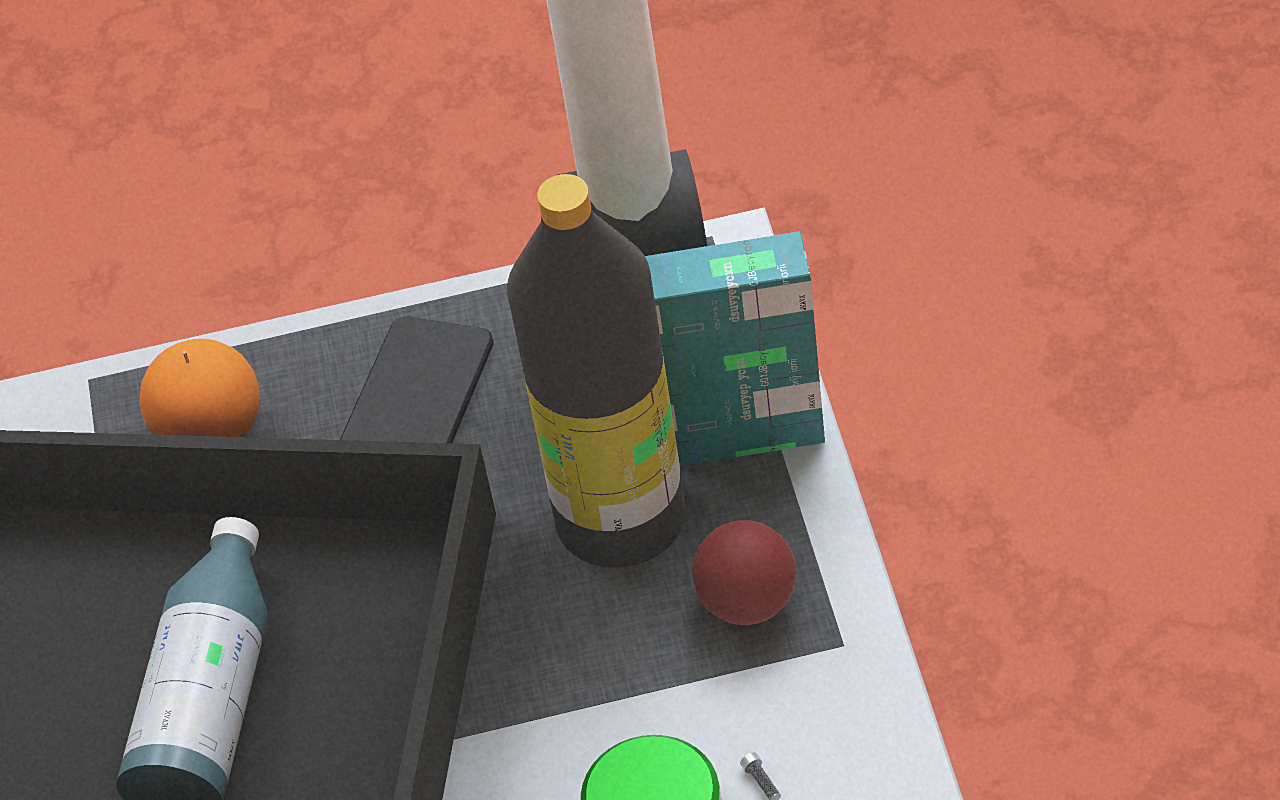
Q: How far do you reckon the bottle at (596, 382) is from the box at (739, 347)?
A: approx. 14 cm
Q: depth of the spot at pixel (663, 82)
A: approx. 324 cm
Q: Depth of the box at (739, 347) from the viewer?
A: approx. 190 cm
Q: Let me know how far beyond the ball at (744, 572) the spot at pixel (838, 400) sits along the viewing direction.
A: approx. 108 cm
